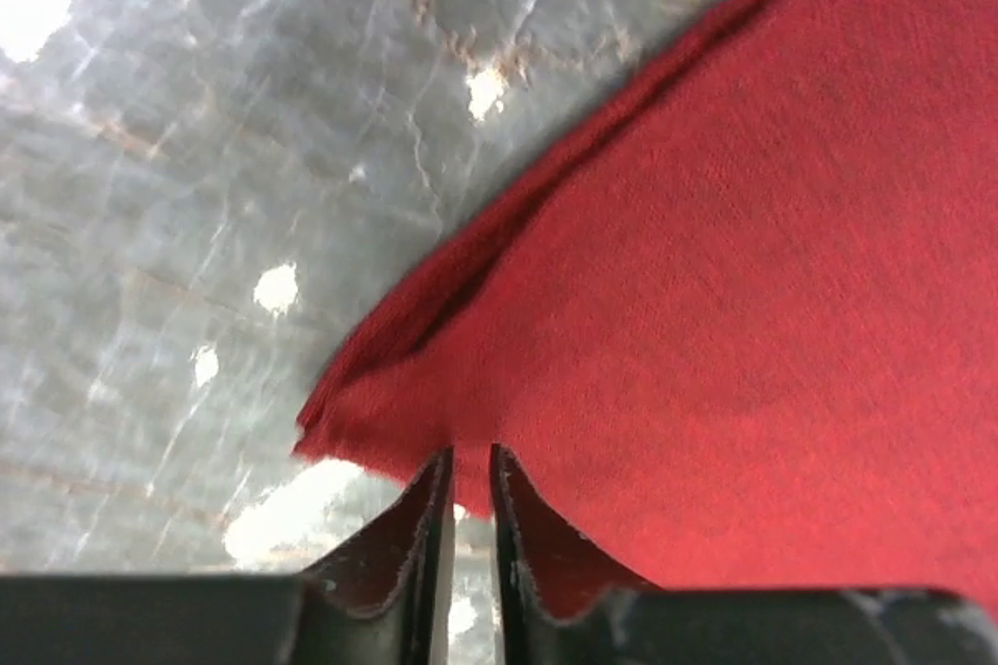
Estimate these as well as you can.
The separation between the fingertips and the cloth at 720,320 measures 65 millimeters.
